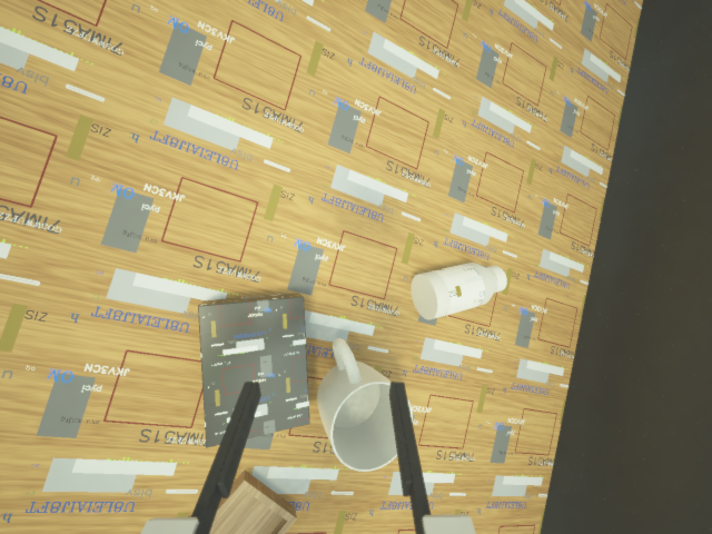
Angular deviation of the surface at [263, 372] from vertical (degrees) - 90°
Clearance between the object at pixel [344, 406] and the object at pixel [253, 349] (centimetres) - 1.1 centimeters
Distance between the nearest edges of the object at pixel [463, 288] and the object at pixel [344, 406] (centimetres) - 7.3 centimeters
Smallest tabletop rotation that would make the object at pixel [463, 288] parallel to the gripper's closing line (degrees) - 11°
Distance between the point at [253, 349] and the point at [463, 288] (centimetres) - 20.5 centimeters
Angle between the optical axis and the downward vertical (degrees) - 20°
